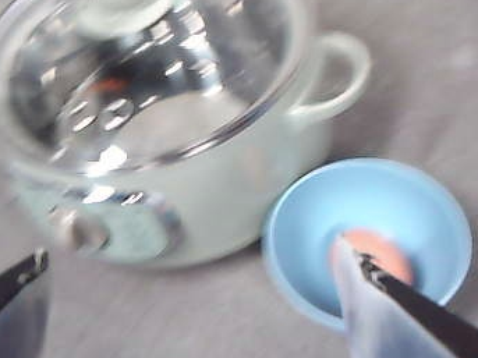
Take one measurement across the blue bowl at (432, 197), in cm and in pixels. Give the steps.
True size ≈ 12.4 cm
Edges: (264, 264), (465, 214)
Size in the image = √((465 - 264)² + (264 - 214)²) = 207 px
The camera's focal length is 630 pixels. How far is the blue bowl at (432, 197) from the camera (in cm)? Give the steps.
Depth = focal length × true size / size in the image = 630 × 12.4 / 207 = 37.7 cm
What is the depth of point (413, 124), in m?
0.494
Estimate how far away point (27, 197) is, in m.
0.412
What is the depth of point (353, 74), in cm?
40.6
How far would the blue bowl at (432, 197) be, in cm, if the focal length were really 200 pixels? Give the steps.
Depth = focal length × true size / size in the image = 200 × 12.4 / 207 = 12.0 cm
